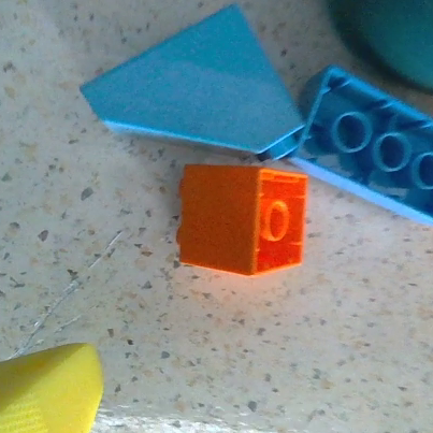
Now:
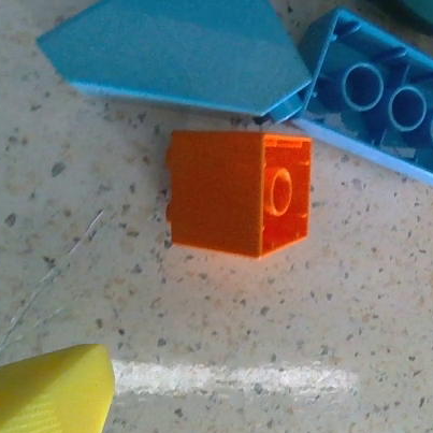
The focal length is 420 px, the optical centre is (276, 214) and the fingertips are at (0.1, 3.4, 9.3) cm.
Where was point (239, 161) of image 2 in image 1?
[240, 191]
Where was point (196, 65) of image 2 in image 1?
[206, 109]
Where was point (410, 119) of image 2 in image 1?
[395, 162]
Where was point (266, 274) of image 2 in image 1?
[264, 297]
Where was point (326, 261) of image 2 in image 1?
[320, 288]
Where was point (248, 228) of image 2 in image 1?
[245, 249]
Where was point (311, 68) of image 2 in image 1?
[304, 114]
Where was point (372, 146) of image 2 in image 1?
[362, 185]
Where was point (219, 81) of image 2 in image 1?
[225, 123]
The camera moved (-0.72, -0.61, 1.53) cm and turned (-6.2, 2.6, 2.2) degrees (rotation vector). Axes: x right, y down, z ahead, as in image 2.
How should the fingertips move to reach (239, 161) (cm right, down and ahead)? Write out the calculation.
Match in image 1: (240, 191)
Lens distortion: small
With the camera's turn undone = (240, 191) rotated by (6.2, -2.6, -2.2) degrees = (218, 147)
Shift in x = 218 − 239 = -21 px
Pixels from centre = 218 − 276 = -58 px
Depth = (focal length × move right − pixels from centre × move ahead) / shift = (420 × (-0.72) − (-58) × 1.53) / (-21) = (-302.4 − (-88.74)) / (-21) = -213.66 / (-21) = 10.2 cm
Right of the camera = (x − centre x) × depth / focal length = (239 − 276) × 10.2 / 420 = -0.9 cm
Down from the camera = (y − centre y) × depth / focal length = (161 − 214) × 10.2 / 420 = -1.3 cm
From the fingertips = (right, down, depth) − fingertips = (-0.9, -1.3, 10.2) − (0.1, 3.4, 9.3) = (-1.0, -4.7, 0.9) cm
Between the fingers? no
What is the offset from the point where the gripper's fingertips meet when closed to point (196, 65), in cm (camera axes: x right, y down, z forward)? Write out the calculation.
Match in image 1: (206, 109)
Lens distortion: small, but the shift is too small to rely on once the turn is undone
Depth ≈ 9.3 cm
Right of the camera = (x − centre x) × depth / focal length = (196 − 276) × 9.3 / 420 = -1.8 cm
Down from the camera = (y − centre y) × depth / focal length = (65 − 214) × 9.3 / 420 = -3.3 cm
From the fingertips = (right, down, depth) − fingertips = (-1.8, -3.3, 9.3) − (0.1, 3.4, 9.3) = (-1.9, -6.7, 0.0) cm
Between the fingers? no
